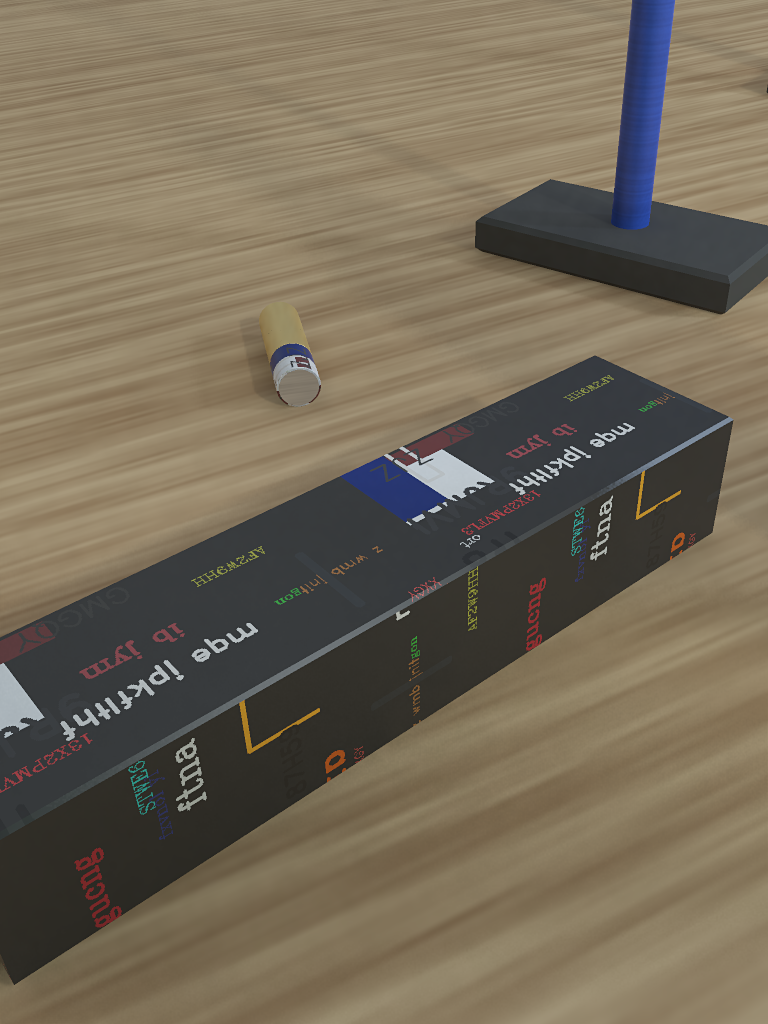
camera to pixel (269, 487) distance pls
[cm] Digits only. 30.5
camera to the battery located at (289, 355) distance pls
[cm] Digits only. 33.9
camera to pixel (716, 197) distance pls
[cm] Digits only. 47.8
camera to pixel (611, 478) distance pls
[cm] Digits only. 23.9
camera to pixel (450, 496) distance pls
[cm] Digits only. 23.6
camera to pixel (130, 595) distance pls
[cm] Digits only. 21.2
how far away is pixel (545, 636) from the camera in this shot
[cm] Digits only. 24.8
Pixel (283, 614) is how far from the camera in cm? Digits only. 20.6
